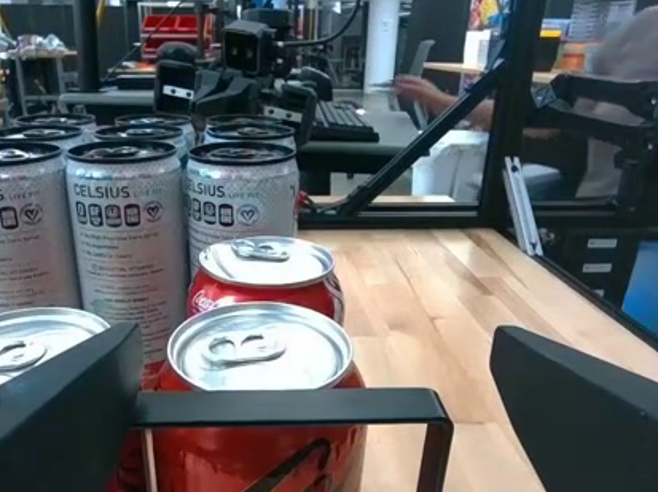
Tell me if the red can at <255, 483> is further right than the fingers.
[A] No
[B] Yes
[A] No
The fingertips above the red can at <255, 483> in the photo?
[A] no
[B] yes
[B] yes
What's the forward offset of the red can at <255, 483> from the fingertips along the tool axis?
0.6 centimetres
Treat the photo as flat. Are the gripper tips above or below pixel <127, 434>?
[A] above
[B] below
[A] above
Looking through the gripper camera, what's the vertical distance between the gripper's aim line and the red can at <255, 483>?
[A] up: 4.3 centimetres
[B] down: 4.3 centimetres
[B] down: 4.3 centimetres
